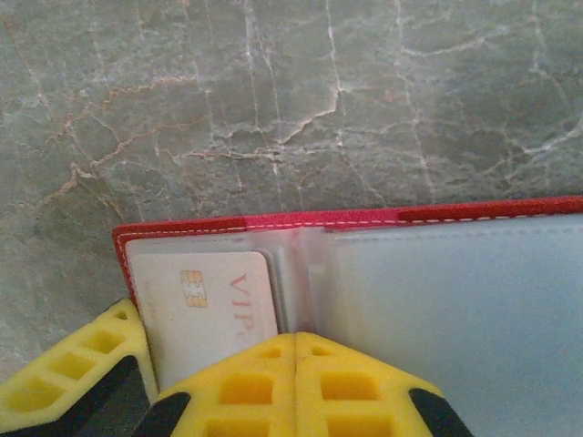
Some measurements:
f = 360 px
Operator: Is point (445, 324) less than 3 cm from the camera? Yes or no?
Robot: No.
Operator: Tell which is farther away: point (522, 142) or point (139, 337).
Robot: Point (139, 337).
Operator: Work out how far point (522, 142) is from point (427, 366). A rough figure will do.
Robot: About 5 cm.
